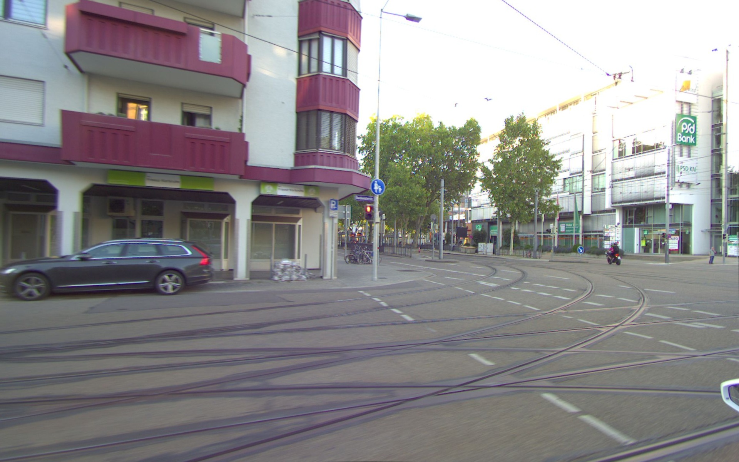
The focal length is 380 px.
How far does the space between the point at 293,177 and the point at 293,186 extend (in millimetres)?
479

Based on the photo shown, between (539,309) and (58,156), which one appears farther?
(58,156)

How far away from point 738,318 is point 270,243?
15519 mm

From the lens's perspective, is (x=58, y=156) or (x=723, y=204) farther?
(x=723, y=204)

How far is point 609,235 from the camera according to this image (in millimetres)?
49428

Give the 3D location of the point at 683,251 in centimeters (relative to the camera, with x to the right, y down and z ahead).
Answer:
(3985, 221, 4854)

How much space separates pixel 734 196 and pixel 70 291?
217ft

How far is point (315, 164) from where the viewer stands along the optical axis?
1310 cm

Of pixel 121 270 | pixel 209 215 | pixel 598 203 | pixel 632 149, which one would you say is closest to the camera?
pixel 121 270

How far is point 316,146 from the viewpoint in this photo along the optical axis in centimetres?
1361

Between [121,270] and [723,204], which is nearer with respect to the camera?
[121,270]

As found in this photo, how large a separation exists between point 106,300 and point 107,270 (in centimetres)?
160

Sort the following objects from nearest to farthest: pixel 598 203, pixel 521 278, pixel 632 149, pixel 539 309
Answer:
pixel 539 309 → pixel 521 278 → pixel 632 149 → pixel 598 203

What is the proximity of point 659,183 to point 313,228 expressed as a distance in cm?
5156

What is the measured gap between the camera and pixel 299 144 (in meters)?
14.2

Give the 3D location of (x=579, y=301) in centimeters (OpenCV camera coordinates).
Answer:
(539, 169, 988)

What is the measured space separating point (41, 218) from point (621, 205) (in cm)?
6644

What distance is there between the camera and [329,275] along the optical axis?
14.4 meters

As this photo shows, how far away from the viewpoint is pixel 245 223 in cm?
1336

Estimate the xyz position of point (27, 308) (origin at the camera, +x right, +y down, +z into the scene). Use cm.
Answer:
(-684, 142, 753)

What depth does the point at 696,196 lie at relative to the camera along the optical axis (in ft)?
163

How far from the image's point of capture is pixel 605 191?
5706 cm

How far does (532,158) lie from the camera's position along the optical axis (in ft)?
132
